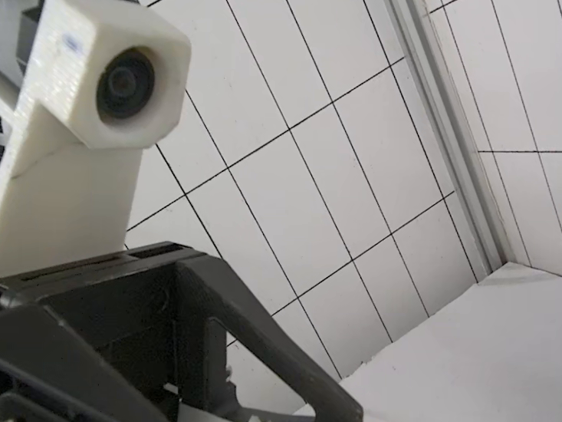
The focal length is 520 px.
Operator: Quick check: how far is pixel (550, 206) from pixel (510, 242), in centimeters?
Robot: Around 12.1 cm.
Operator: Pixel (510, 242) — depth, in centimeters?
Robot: It's about 65.7 cm away.
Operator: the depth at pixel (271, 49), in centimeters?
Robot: That's 60.9 cm.
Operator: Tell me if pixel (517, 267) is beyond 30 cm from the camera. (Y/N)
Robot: Y
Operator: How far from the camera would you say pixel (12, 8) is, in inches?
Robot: It's 5.6 in away.
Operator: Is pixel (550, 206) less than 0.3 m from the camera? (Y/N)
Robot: N
